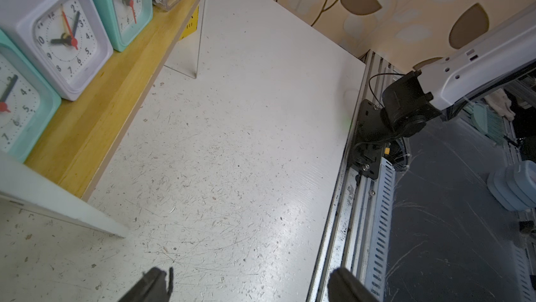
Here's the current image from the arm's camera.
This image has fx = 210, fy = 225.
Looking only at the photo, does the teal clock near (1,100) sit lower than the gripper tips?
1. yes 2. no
2
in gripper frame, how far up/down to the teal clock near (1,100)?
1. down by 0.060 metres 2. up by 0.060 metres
2
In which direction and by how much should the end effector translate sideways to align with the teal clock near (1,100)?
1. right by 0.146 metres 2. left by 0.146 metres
2
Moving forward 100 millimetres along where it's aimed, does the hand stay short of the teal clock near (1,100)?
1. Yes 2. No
2
